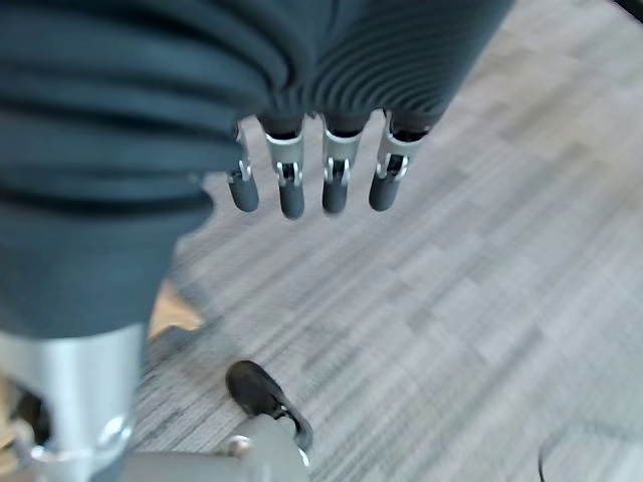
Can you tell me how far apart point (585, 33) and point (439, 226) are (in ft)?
2.821

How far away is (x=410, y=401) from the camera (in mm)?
606

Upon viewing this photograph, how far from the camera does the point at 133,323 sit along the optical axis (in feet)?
0.227

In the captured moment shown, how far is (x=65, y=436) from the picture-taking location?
0.236ft

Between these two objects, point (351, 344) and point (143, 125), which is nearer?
point (143, 125)

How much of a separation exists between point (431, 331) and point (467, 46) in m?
0.643

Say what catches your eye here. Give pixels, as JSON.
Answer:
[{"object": "wood-look floor", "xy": [482, 302]}]

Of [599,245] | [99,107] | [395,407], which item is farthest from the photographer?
[599,245]

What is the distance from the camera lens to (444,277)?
2.225ft

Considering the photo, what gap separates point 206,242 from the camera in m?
0.642

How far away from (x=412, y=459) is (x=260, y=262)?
0.462 m

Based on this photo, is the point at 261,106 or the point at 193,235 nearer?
the point at 261,106

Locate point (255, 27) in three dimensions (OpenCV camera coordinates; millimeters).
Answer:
(-9, -40, 56)

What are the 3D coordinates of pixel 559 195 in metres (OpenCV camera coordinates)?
(0.617, -0.149, 0.776)

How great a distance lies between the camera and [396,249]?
0.683 m

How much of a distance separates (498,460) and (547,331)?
278mm

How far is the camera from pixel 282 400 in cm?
54.1

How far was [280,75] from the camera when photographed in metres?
0.067
